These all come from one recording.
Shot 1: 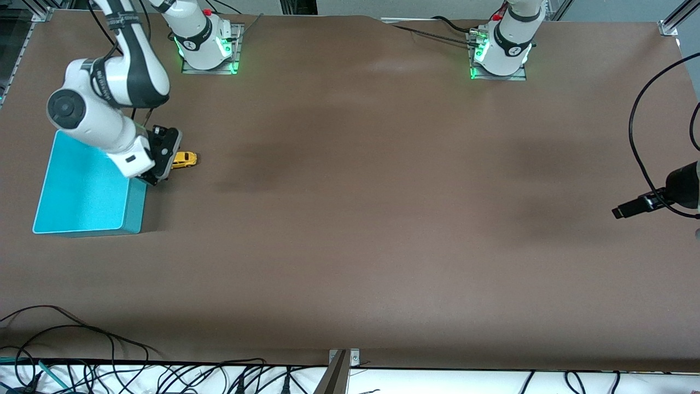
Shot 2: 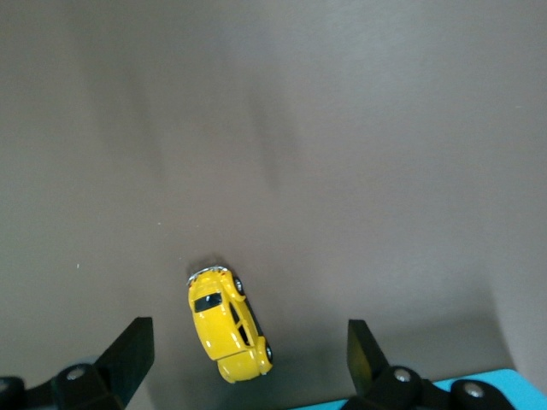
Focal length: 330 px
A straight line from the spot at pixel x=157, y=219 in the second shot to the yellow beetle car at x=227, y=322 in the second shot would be 0.110 metres long.
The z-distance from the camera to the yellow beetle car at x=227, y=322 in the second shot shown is 0.274 metres.
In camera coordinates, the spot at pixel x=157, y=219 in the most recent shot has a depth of 0.298 metres.
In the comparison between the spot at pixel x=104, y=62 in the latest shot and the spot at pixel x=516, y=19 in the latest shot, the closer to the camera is the spot at pixel x=516, y=19 in the latest shot.
